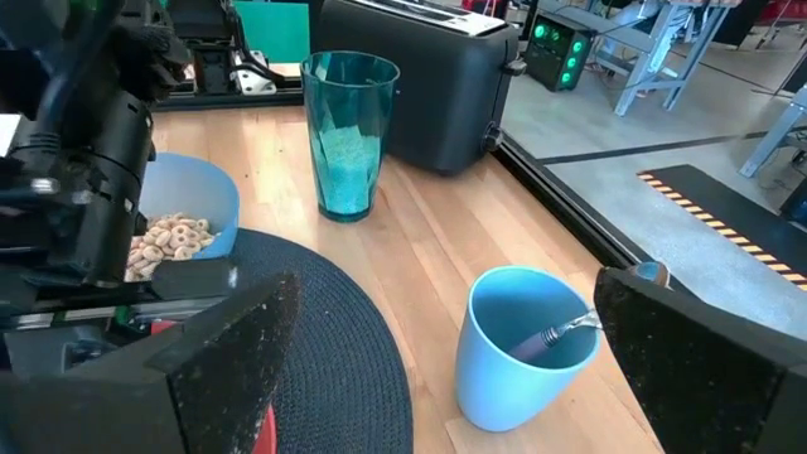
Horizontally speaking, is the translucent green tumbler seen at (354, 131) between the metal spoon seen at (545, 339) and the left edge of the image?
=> yes
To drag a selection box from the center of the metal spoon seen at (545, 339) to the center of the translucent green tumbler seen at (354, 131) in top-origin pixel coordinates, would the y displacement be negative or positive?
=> negative
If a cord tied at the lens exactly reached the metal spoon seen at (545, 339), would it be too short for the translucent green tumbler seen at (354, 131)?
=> yes
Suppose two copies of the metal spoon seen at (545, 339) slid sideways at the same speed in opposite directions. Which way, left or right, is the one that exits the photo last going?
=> left
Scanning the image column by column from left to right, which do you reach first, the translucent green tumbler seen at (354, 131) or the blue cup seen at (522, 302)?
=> the translucent green tumbler
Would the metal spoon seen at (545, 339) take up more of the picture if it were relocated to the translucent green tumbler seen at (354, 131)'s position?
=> no
